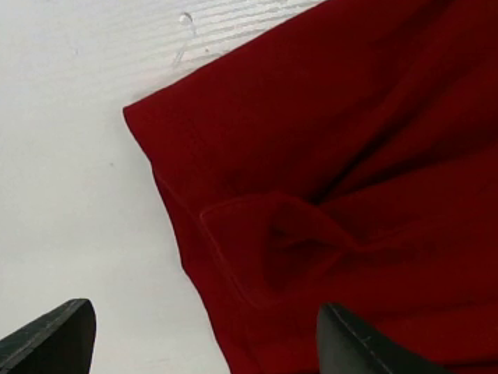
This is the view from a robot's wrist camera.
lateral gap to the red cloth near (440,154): 9.0 centimetres right
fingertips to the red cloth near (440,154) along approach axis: 8.3 centimetres
